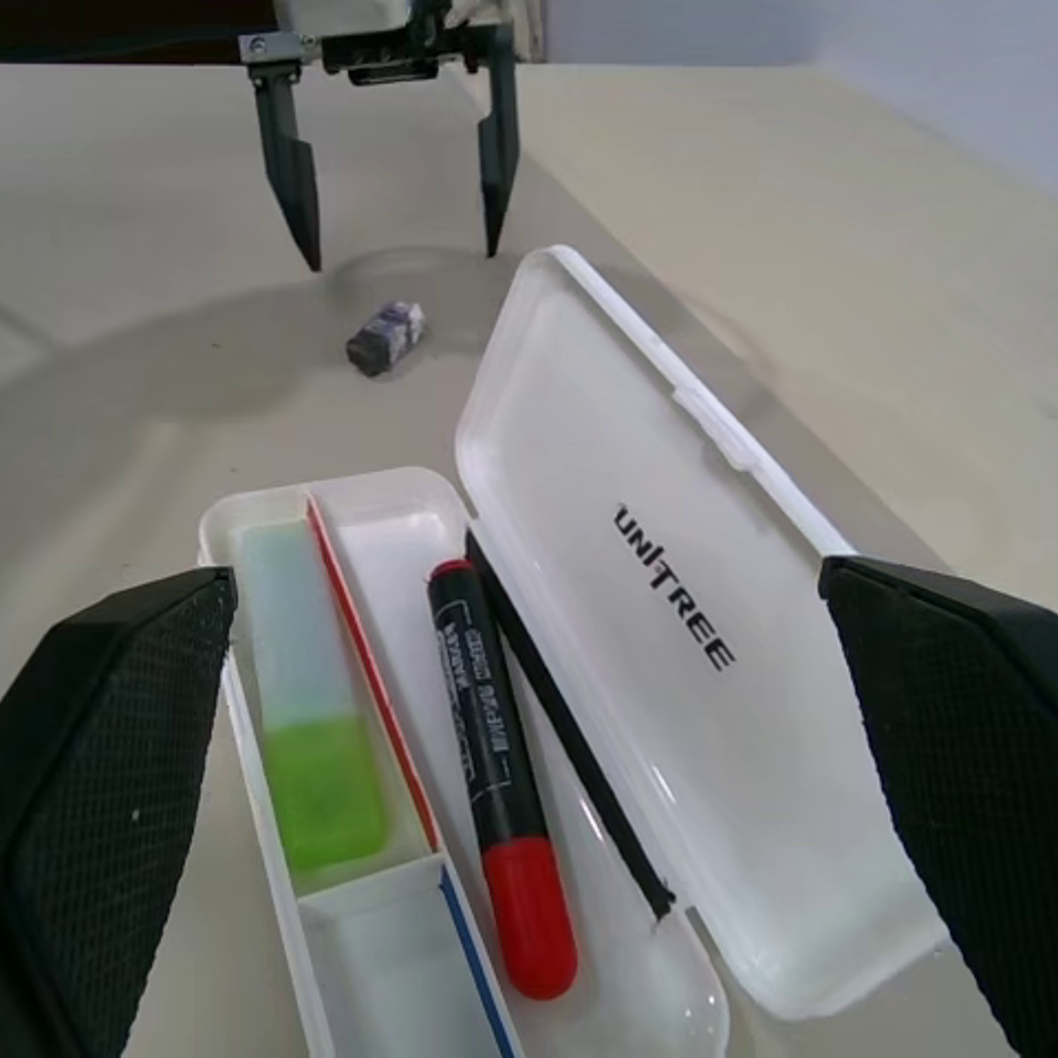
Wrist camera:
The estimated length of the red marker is 0.127 metres.
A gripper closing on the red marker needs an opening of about 0.017 metres.
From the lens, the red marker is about 0.215 metres away.
